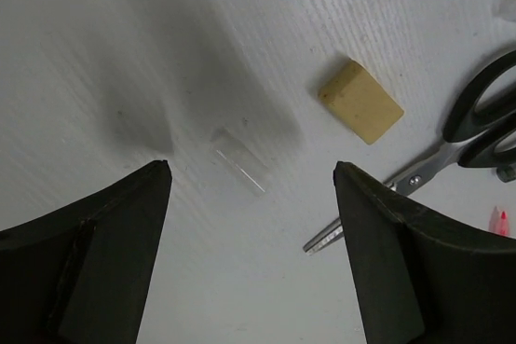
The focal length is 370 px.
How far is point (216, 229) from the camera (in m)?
0.18
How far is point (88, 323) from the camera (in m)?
0.08
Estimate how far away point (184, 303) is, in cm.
20.2
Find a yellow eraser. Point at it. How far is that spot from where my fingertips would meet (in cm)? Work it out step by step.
Where the fingertips would meet: at (251, 165), depth ≈ 14.9 cm
Yellow eraser: at (353, 96), depth ≈ 14.9 cm
Ahead = object depth - fingertip depth = 14.9 - 14.9 = 0.0 cm
Right of the fingertips ≈ 4.1 cm
Down from the fingertips ≈ -2.8 cm
Total distance = √(ahead² + right² + down²) = √(0.0² + 4.1² + (-2.8)²) = 5.0 cm
